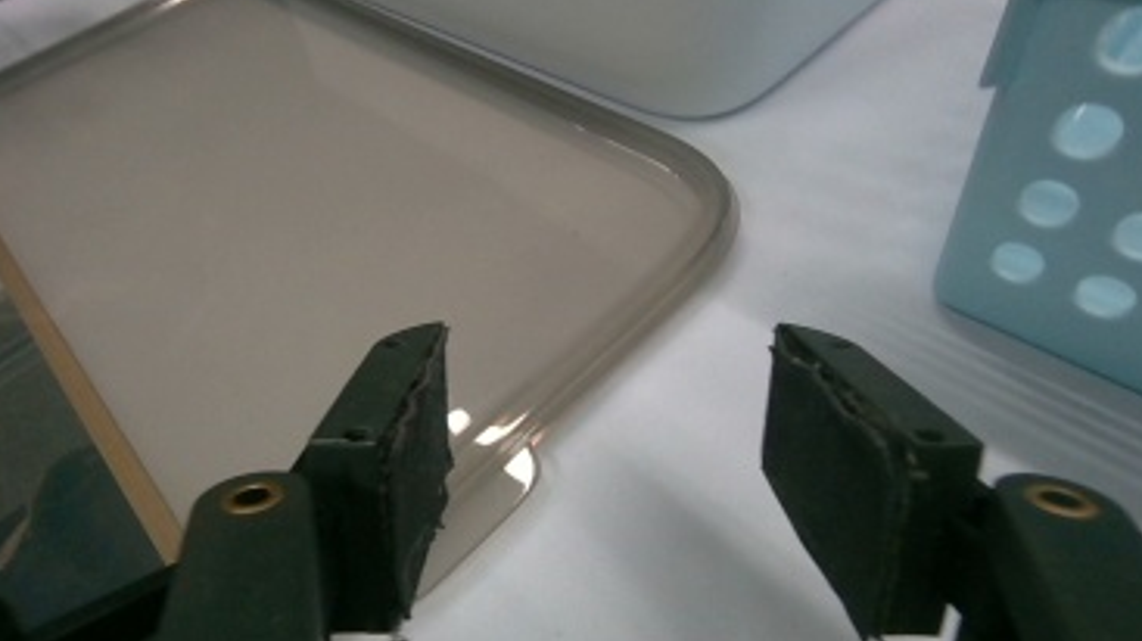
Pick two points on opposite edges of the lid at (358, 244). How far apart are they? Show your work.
True size ~ 17.0 cm
Edge pixels: (82, 406), (595, 106)
Apparent size = sqrt((595 - 82)**2 + (406 - 106)**2) = 594 px
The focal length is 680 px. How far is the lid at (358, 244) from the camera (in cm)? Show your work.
Depth = focal length * true size / apparent size = 680 * 17.0 / 594 = 19.5 cm
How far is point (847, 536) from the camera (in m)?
0.076
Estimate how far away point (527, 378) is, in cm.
15.9
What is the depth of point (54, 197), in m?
0.240
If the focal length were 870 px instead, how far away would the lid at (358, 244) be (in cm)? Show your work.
Depth = focal length * true size / apparent size = 870 * 17.0 / 594 = 24.9 cm
